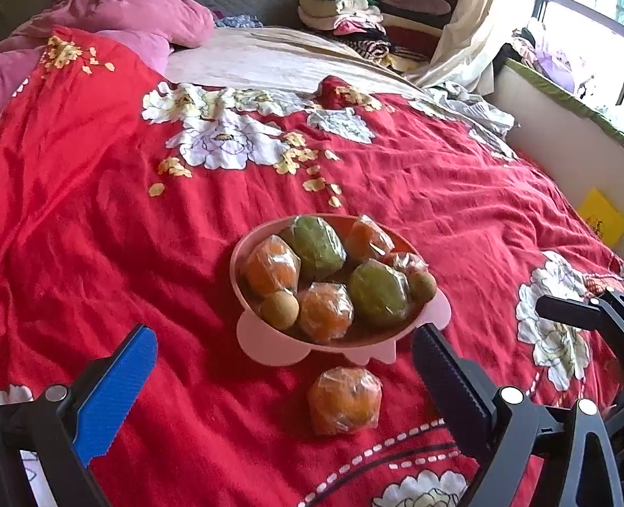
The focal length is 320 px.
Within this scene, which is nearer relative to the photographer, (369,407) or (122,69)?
(369,407)

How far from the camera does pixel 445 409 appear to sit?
3.24 inches

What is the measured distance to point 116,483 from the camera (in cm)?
11.2

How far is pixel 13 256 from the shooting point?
0.18 metres

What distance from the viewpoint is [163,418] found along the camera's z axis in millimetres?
142

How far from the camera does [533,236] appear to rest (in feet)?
1.18

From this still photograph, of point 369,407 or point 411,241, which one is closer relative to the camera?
point 369,407

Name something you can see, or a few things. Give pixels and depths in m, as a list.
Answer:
- loose wrapped orange (345,400): 0.163 m
- pink bowl (267,351): 0.180 m
- red flowered quilt (76,221): 0.226 m

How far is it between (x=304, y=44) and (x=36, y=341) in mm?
1228

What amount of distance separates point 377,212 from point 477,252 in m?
0.11

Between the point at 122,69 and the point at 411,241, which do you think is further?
the point at 122,69

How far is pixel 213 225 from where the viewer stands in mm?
255

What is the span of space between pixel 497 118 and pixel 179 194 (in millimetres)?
1609

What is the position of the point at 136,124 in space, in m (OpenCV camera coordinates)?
(-0.243, -0.181, 0.368)

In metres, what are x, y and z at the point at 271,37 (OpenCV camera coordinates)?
(-0.155, -0.944, 1.144)

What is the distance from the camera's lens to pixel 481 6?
1154 millimetres

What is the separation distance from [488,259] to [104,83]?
1.621ft

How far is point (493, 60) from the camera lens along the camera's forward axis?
58.09 inches
